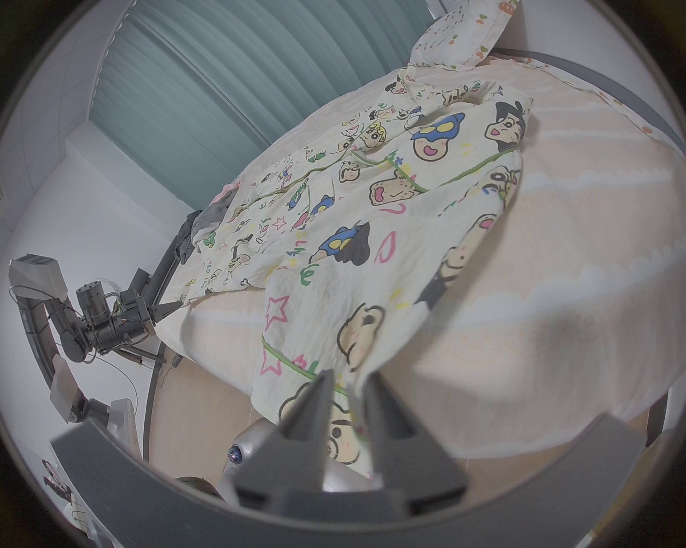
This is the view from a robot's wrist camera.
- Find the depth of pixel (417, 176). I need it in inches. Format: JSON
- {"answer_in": 5.3}
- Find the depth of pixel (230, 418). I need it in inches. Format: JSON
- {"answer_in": 26.0}
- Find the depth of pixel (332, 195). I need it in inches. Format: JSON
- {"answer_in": 8.1}
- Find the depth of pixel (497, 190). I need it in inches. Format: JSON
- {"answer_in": 3.4}
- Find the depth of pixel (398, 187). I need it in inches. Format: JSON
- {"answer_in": 5.6}
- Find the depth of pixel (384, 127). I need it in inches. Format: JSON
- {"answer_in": 8.1}
